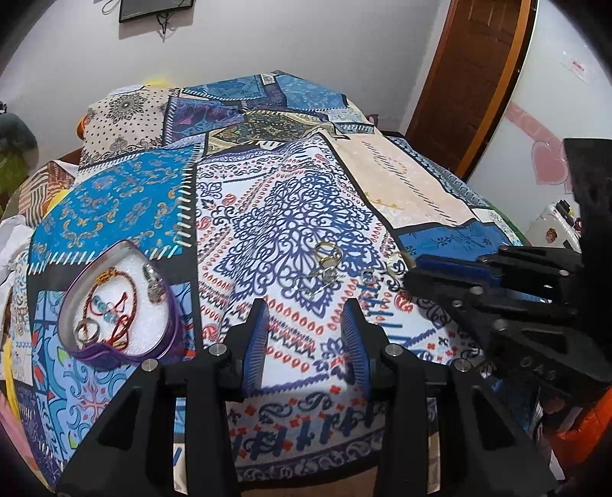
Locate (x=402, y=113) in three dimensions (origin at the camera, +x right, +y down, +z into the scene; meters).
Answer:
(0.910, -1.268, 1.859)

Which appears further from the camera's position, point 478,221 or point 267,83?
point 267,83

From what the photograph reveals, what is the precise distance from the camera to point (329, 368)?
10.5cm

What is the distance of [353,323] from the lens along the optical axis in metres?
0.099

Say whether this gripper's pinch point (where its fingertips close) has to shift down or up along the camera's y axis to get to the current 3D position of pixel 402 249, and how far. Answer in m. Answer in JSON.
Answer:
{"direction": "up", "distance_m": 0.033}

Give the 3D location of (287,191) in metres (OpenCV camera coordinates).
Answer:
(-0.017, -0.048, 0.202)

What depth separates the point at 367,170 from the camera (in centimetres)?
26.3

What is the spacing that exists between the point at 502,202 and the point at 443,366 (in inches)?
48.72

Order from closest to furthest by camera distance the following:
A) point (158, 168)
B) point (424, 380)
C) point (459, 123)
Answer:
point (424, 380)
point (158, 168)
point (459, 123)

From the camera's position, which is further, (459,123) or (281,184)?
(459,123)

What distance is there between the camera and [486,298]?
90mm

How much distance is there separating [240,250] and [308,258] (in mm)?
67

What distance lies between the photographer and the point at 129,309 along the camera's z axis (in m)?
0.122

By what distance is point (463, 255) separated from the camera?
170mm

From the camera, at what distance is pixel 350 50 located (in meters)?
1.197

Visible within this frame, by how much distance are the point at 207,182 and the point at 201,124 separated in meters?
0.370

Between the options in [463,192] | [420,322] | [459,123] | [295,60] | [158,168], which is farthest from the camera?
[459,123]

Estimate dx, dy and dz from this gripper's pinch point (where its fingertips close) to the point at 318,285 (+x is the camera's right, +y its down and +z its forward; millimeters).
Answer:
(7, -11, 11)

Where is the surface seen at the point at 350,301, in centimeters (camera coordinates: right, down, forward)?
(2.3, 2.8, 11.7)

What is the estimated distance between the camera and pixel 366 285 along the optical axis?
0.146 metres

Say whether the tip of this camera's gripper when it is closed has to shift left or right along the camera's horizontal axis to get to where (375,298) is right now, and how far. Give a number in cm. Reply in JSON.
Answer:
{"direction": "right", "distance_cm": 4.3}

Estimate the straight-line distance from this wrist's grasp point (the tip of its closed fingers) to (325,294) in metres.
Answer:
0.015

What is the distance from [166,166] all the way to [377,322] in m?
0.317

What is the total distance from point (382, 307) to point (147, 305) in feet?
0.507

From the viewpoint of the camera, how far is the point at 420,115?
1722 mm

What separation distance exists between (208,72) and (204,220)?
133.0 cm

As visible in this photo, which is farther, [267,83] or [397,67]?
[397,67]
